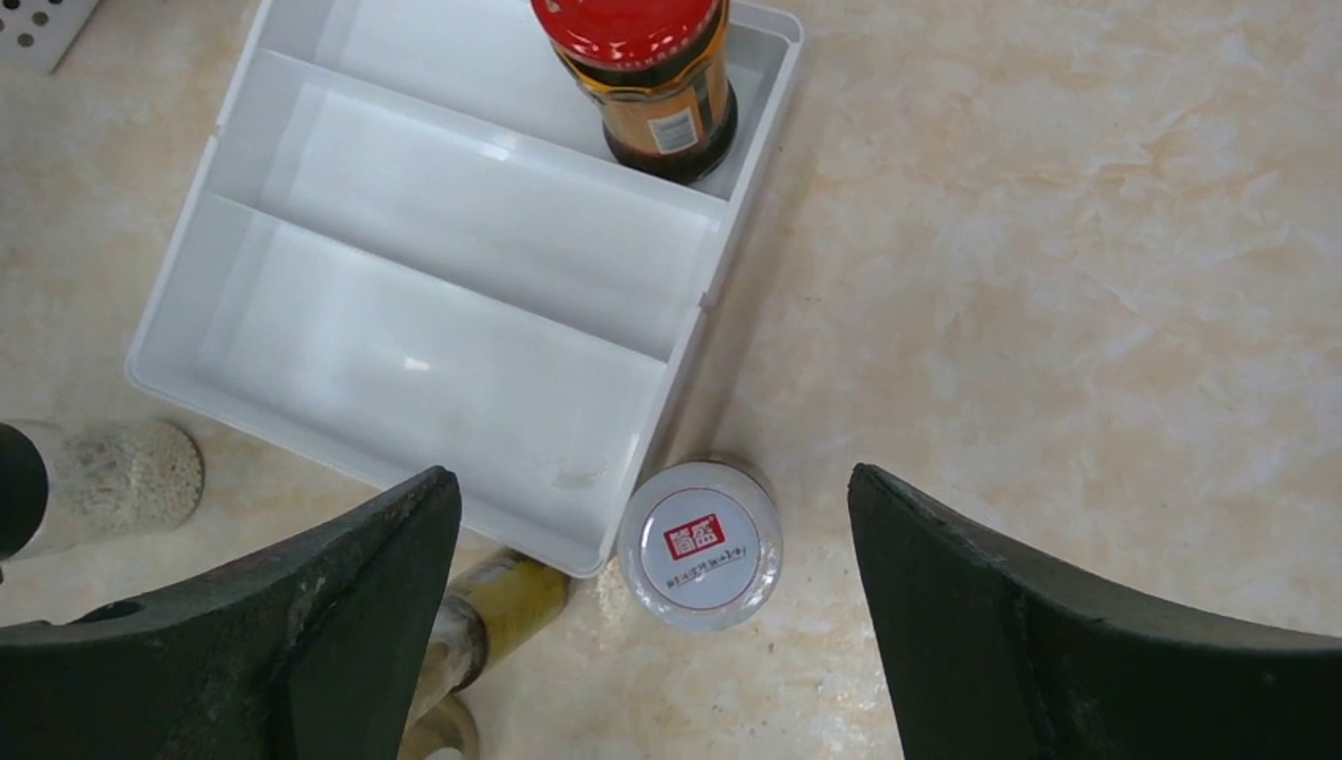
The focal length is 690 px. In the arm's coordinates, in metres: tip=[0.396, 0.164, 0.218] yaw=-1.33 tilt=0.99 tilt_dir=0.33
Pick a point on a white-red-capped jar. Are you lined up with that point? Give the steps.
White-red-capped jar: pixel (700, 547)
Where the gripper would land if lowered straight down: (694, 472)
Offset right in the picture ≈ 0.003 m
Offset up in the picture ≈ -0.027 m
Picture right, in the arm's axes = (cos(yaw), sin(yaw)) = (cos(-1.33), sin(-1.33)) = (0.238, -0.971)
Picture up, in the arm's axes = (-sin(yaw), cos(yaw)) = (0.971, 0.238)
Move = offset right × picture right + offset up × picture up = 0.003 × (0.238, -0.971) + (-0.027) × (0.971, 0.238) = (-0.026, -0.009) m
Goal = tip + move = (0.396, 0.164) + (-0.026, -0.009) = (0.370, 0.155) m
Distance to move = √((-0.026)² + (-0.009)²) = 0.028 m
Lined up (within 0.02 m)? 0.028 ≥ 0.02, so no
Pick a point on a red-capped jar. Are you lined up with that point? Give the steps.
Red-capped jar: pixel (641, 64)
Where the gripper would land if lowered straight down: (694, 472)
Offset right in the picture ≈ -0.013 m
Offset up in the picture ≈ 0.133 m
Picture right, in the arm's axes = (cos(yaw), sin(yaw)) = (cos(-1.33), sin(-1.33)) = (0.238, -0.971)
Picture up, in the arm's axes = (-sin(yaw), cos(yaw)) = (0.971, 0.238)
Move = offset right × picture right + offset up × picture up = -0.013 × (0.238, -0.971) + 0.133 × (0.971, 0.238) = (0.126, 0.044) m
Goal = tip + move = (0.396, 0.164) + (0.126, 0.044) = (0.522, 0.208) m
Distance to move = √(0.126² + 0.044²) = 0.133 m
Lined up (within 0.02 m)? 0.133 ≥ 0.02, so no
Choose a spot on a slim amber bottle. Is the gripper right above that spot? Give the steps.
Slim amber bottle: pixel (491, 610)
Where the gripper would land if lowered straight down: (694, 472)
Offset right in the picture ≈ -0.079 m
Offset up in the picture ≈ -0.054 m
Picture right, in the arm's axes = (cos(yaw), sin(yaw)) = (cos(-1.33), sin(-1.33)) = (0.238, -0.971)
Picture up, in the arm's axes = (-sin(yaw), cos(yaw)) = (0.971, 0.238)
Move = offset right × picture right + offset up × picture up = -0.079 × (0.238, -0.971) + (-0.054) × (0.971, 0.238) = (-0.071, 0.064) m
Goal = tip + move = (0.396, 0.164) + (-0.071, 0.064) = (0.325, 0.228) m
Distance to move = √((-0.071)² + 0.064²) = 0.096 m
Lined up (within 0.02 m)? 0.096 ≥ 0.02, so no
